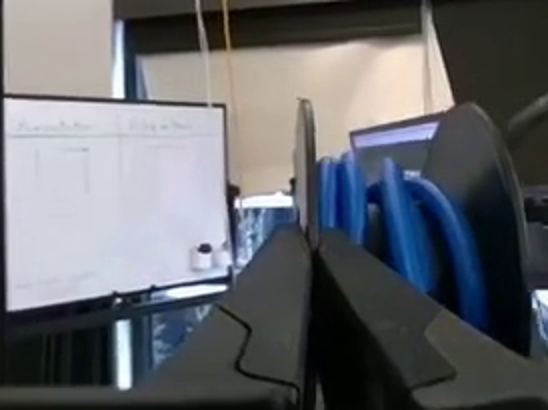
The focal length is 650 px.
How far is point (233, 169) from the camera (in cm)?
360.0
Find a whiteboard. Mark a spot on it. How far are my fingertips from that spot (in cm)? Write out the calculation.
Where the fingertips would meet: at (309, 252), depth ≈ 10.9 cm
Whiteboard: at (113, 163), depth ≈ 308.4 cm
Forward = object depth - fingertip depth = 308.4 - 10.9 = 297.5 cm
Right of the fingertips ≈ -65.0 cm
Down from the fingertips ≈ 8.0 cm
Straight-line distance = sqrt(forward^2 + right^2 + down^2) = sqrt(297.5^2 + (-65.0)^2 + 8.0^2) = 304.6 cm
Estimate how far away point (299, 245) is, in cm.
9.4
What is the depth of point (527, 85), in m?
3.209
